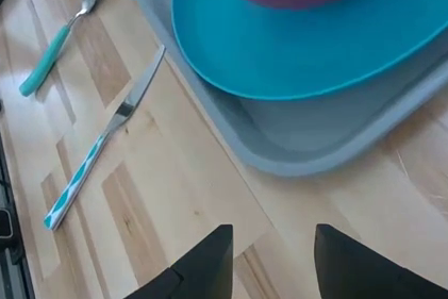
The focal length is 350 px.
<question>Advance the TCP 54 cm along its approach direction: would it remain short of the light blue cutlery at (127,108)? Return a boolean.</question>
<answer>False</answer>
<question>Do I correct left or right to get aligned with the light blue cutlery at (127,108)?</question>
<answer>For the light blue cutlery at (127,108), it's left.</answer>
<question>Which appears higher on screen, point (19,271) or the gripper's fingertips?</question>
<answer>In the camera image, the gripper's fingertips appear higher than point (19,271).</answer>
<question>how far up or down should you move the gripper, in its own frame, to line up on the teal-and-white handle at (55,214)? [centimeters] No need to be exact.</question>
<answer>You'd move 11 cm down.</answer>
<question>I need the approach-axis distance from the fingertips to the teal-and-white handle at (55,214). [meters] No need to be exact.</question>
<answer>0.24 m from the fingertips.</answer>
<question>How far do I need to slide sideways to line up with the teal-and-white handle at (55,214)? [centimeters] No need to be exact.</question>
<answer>For the teal-and-white handle at (55,214): 21 cm left.</answer>
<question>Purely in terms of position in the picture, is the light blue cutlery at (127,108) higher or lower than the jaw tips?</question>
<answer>The light blue cutlery at (127,108) is higher in the picture.</answer>
